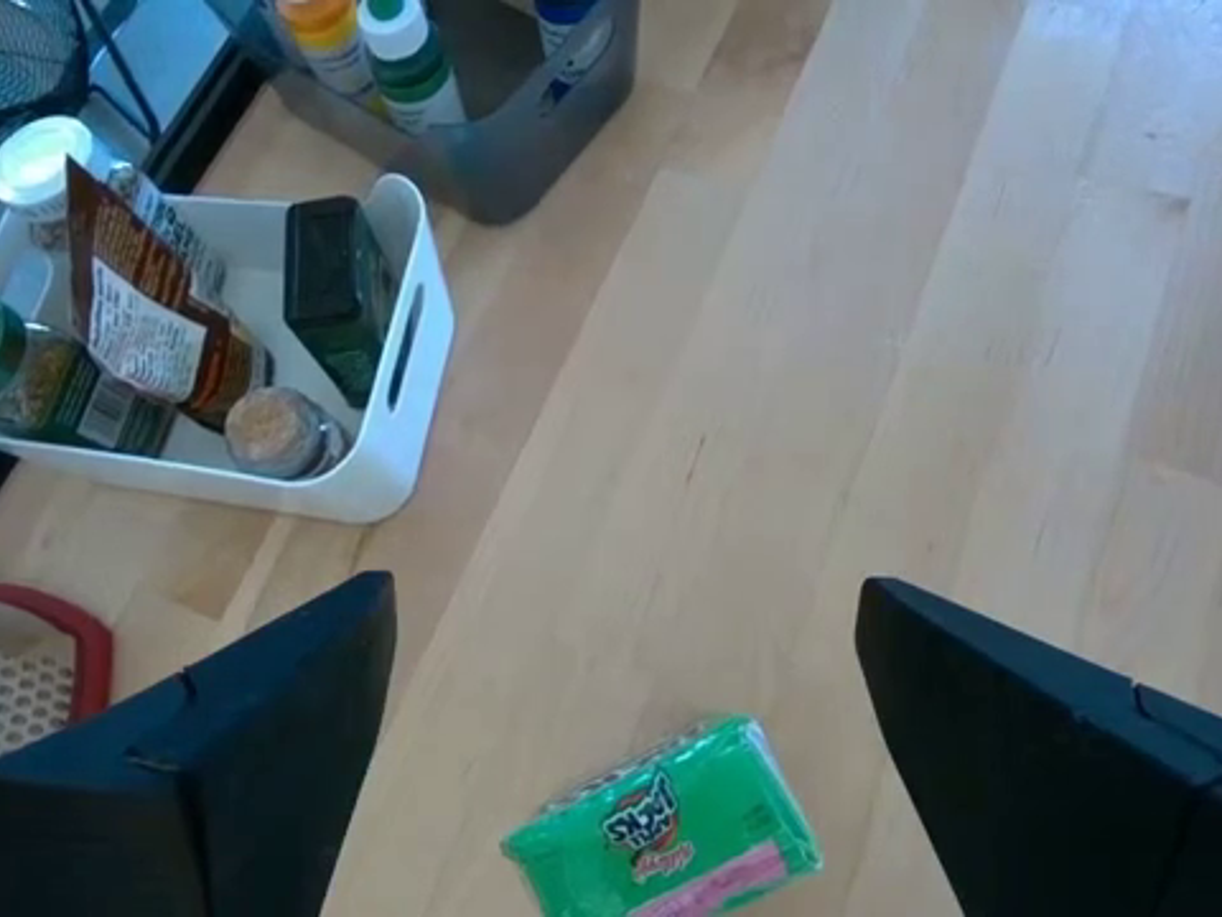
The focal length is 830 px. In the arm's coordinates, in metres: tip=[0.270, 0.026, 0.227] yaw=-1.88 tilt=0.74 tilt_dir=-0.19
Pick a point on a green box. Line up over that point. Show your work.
Green box: pixel (668, 821)
Where the gripper would land: (642, 739)
Offset right in the image: about 0.006 m
Offset up in the image: about -0.028 m
Image right, in the arm's axes = (cos(yaw), sin(yaw)) = (cos(-1.88), sin(-1.88)) = (-0.304, -0.953)
Image up, in the arm's axes = (-sin(yaw), cos(yaw)) = (0.953, -0.304)
Move = offset right * image right + offset up * image up = 0.006 * (-0.304, -0.953) + (-0.028) * (0.953, -0.304) = (-0.029, 0.003) m
Target = tip + move = (0.270, 0.026) + (-0.029, 0.003) = (0.241, 0.029) m
Distance to move = sqrt((-0.029)^2 + 0.003^2) = 0.029 m
Already lined up (within 0.02 m)? 0.029 >= 0.02, so no
